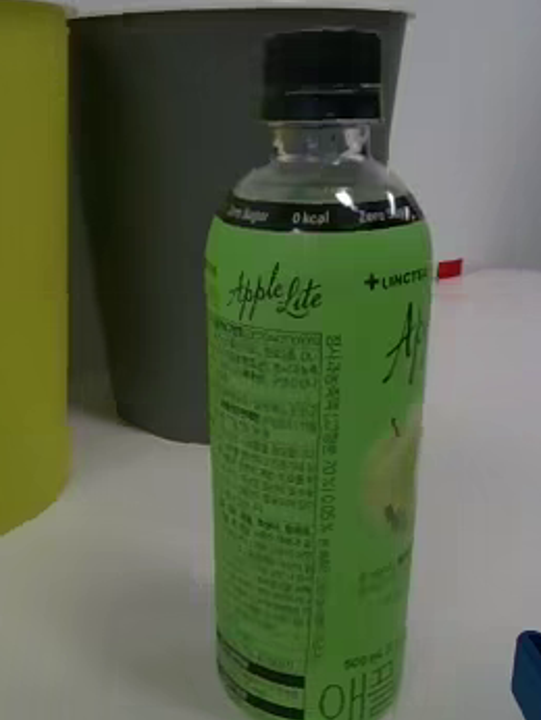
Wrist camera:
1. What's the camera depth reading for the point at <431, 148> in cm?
79.9 centimetres
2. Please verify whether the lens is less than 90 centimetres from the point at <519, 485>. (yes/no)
yes
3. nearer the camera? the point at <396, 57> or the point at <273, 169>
the point at <273, 169>
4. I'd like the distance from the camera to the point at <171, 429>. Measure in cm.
48.0 centimetres
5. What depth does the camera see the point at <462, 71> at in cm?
79.9 centimetres
